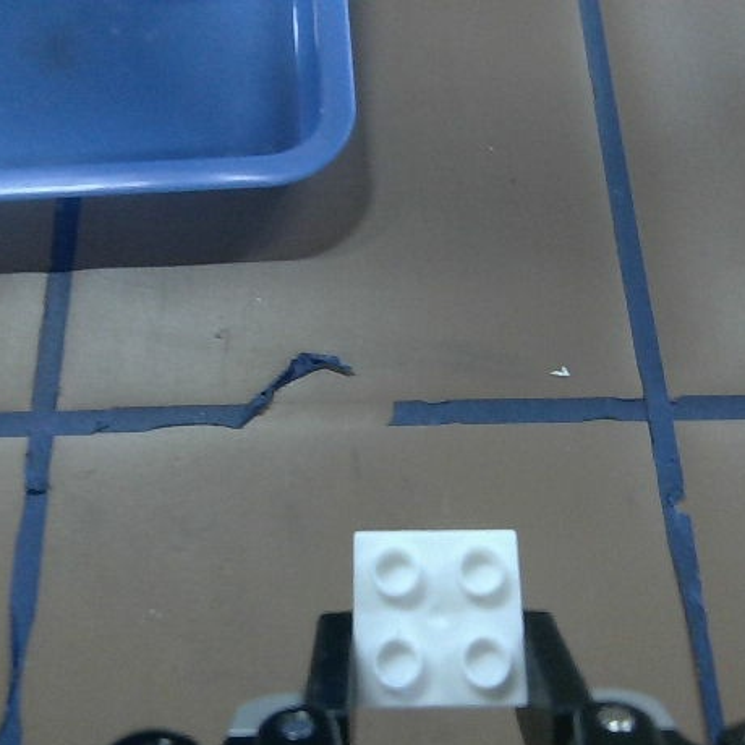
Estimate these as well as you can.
Input: Determine whether the block is narrower than 2 inches. Answer yes or no.
Output: Yes
